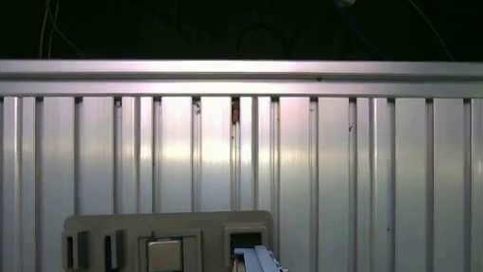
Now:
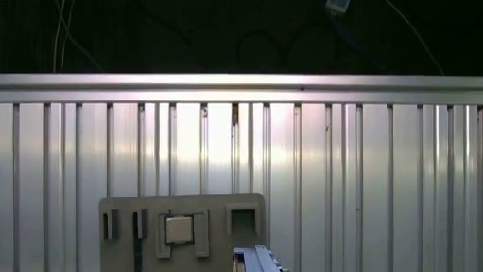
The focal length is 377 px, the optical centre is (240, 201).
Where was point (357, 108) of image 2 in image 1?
[388, 103]
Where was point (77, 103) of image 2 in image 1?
[38, 97]
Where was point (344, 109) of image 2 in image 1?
[372, 104]
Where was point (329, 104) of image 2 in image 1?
[353, 98]
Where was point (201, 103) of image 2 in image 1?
[193, 97]
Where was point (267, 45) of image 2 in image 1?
[270, 40]
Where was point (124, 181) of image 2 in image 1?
[96, 196]
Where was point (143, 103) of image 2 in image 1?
[120, 97]
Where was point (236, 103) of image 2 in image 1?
[237, 97]
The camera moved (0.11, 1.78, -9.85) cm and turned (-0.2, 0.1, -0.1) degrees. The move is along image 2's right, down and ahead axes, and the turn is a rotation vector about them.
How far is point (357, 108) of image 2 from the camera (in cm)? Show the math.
Same point in image 1: (388, 103)
Lens distortion: small
With the camera's turn undone = (388, 103) rotated by (0.2, -0.1, 0.1) degrees = (388, 102)
Shift in x = 388 - 357 = 31 px
Pixels from centre = 388 - 240 = 148 px
Depth = (focal length · move right - pixels from centre · move ahead) / shift = (377 · 0.11 - 148 · (-9.85)) / 31 = (41.47 - (-1457.8)) / 31 = 1499.27 / 31 = 48.4 cm
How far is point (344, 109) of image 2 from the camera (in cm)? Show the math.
Same point in image 1: (372, 104)
Lens distortion: small
With the camera's turn undone = (372, 104) rotated by (0.2, -0.1, 0.1) degrees = (372, 103)
Shift in x = 372 - 344 = 28 px
Pixels from centre = 372 - 240 = 132 px
Depth = (focal length · move right - pixels from centre · move ahead) / shift = (377 · 0.11 - 132 · (-9.85)) / 28 = (41.47 - (-1300.2)) / 28 = 1341.67 / 28 = 47.9 cm
